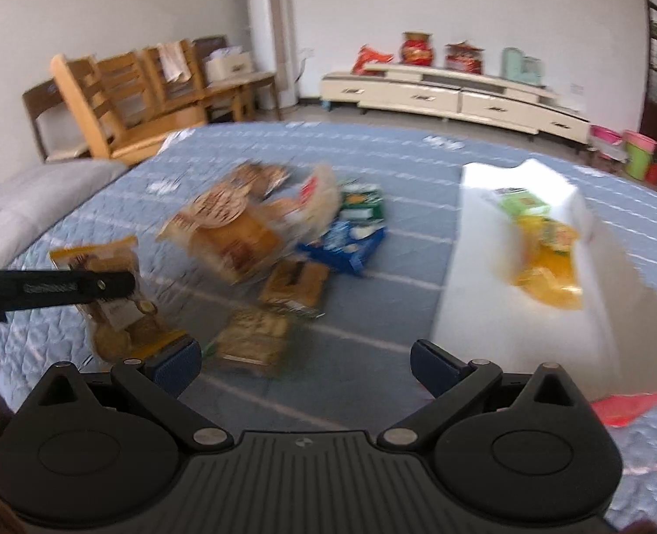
Is point (96, 286) at less than 270 mm from the camera? -> Yes
camera distance: point (525, 316) less than point (299, 47)? -> Yes
Need the farther of point (347, 64) and point (155, 128) from the camera. -> point (347, 64)
Is point (70, 121) located more distant from the camera compared to point (188, 321)? -> Yes
Not the pixel distance, the real one: how far is point (96, 286) from point (347, 64)? I need it in mm. Number only. -> 2745
How far from point (188, 321) is point (525, 316)? I need it in mm. Number only. -> 246
how far is point (70, 121) from point (299, 47) in real life
I need it in mm. Number only. -> 1961
